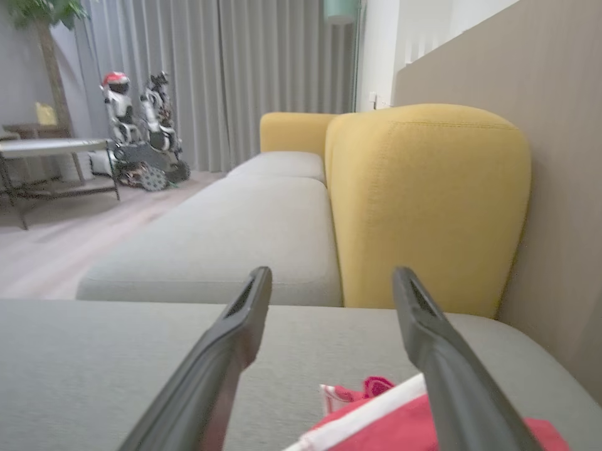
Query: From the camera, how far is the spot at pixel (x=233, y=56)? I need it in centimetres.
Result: 346.5 centimetres.
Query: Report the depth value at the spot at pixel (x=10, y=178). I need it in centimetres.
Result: It's 241.2 centimetres away.
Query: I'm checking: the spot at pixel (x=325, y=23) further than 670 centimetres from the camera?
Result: No.
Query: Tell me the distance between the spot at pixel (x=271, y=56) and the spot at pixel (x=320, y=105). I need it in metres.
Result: About 0.708 metres, straight-line.
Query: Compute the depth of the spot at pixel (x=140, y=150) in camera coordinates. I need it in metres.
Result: Looks like 2.961 metres.
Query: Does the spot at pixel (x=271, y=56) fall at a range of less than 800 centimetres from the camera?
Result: Yes.
